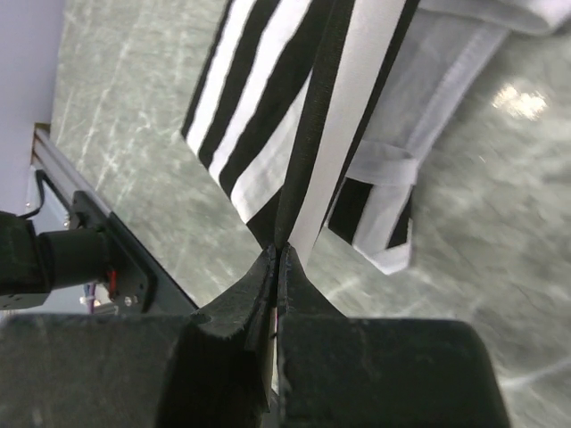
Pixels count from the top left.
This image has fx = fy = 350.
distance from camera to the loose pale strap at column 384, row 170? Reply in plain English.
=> The camera is separated from the loose pale strap at column 384, row 170 by 179 mm.
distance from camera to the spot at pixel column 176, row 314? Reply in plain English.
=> The camera is separated from the spot at pixel column 176, row 314 by 334 mm.
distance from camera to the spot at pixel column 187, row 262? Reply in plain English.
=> The camera is separated from the spot at pixel column 187, row 262 by 320 mm.
